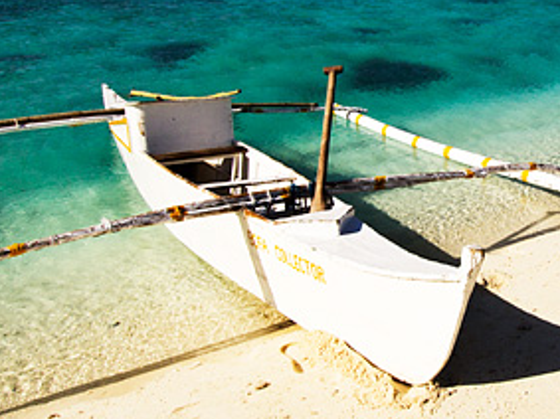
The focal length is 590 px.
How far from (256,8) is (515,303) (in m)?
26.9

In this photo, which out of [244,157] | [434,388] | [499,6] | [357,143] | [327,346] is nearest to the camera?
[434,388]

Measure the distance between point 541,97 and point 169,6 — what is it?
22132 mm

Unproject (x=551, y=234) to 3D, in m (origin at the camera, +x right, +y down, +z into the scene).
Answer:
(3.67, 0.35, 7.42)

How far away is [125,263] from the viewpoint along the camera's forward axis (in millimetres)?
8417

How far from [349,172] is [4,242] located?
5255 mm

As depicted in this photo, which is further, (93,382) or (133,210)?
(133,210)

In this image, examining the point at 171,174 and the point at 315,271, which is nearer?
the point at 315,271

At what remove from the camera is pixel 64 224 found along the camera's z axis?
9.86 m

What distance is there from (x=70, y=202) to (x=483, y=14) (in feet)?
72.7

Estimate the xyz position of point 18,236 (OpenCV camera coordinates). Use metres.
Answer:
(-3.61, 0.33, 9.67)

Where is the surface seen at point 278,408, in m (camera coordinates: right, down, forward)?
(0.04, 1.65, 5.19)

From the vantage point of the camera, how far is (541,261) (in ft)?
22.0

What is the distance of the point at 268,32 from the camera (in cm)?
2397

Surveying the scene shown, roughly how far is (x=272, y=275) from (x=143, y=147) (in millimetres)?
3909

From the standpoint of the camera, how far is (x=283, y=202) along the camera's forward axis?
7161 millimetres

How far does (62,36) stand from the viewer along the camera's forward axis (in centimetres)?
2453

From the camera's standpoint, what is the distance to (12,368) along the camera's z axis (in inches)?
269

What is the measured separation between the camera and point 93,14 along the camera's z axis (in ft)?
95.2

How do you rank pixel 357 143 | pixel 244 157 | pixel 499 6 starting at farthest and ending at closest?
pixel 499 6, pixel 357 143, pixel 244 157

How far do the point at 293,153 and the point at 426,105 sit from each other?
426 centimetres

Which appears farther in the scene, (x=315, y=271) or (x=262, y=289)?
(x=262, y=289)

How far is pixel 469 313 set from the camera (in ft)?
19.3
